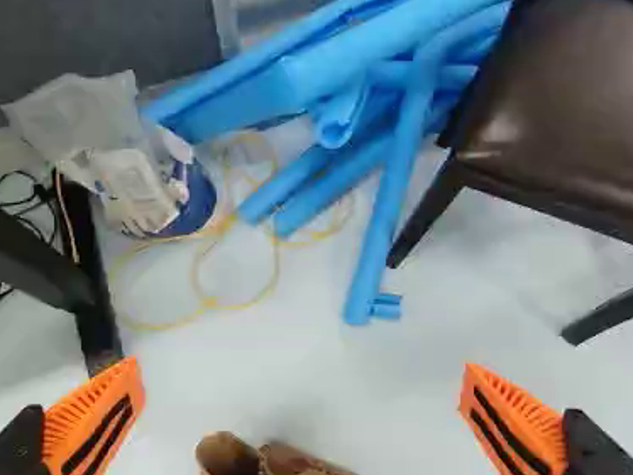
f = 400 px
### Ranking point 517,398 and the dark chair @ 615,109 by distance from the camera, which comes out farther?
It's the dark chair @ 615,109.

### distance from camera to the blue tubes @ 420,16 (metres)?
About 0.638 metres from the camera.

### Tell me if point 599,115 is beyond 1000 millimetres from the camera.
No.

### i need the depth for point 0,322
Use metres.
Roughly 0.825 metres from the viewpoint.

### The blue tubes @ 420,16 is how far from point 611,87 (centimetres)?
Just about 29.3 centimetres.

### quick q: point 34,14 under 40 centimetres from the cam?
No.

